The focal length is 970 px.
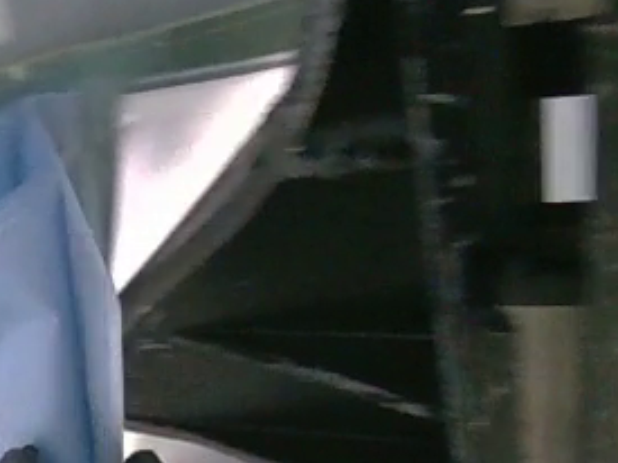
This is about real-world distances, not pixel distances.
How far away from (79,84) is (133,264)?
3.4 cm

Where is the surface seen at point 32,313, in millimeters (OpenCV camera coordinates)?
(-46, 13, 157)

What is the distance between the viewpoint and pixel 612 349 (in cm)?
10.7

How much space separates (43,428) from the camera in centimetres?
16.1

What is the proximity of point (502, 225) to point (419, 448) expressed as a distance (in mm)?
50

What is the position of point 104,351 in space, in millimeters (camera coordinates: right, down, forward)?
(-35, 21, 163)

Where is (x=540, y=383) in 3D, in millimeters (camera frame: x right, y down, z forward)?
(25, 17, 115)

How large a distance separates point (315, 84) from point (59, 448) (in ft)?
0.254

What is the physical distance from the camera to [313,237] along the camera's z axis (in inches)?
5.48

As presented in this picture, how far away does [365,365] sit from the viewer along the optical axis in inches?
5.70

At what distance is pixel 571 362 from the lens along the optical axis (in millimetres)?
113

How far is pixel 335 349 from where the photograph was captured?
0.147 metres

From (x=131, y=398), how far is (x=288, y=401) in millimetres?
30

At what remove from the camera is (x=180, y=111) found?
0.181 m

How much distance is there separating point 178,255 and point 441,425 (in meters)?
0.045

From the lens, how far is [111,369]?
0.164 metres

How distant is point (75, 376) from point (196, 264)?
0.038 meters

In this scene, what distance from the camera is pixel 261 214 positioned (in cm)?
13.6
